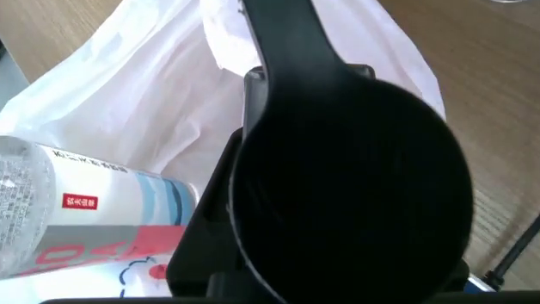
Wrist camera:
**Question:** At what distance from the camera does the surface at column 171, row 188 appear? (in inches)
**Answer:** That's 7.5 in.

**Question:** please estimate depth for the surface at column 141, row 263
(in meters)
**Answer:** Approximately 0.181 m.

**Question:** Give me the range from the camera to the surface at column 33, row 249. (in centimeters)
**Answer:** Around 11.0 cm.

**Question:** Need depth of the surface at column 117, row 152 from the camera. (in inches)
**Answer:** Close to 10.1 in.

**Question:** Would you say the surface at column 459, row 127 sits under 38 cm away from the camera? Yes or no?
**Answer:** yes

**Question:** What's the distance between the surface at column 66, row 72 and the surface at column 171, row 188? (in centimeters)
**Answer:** The distance is about 13.1 cm.

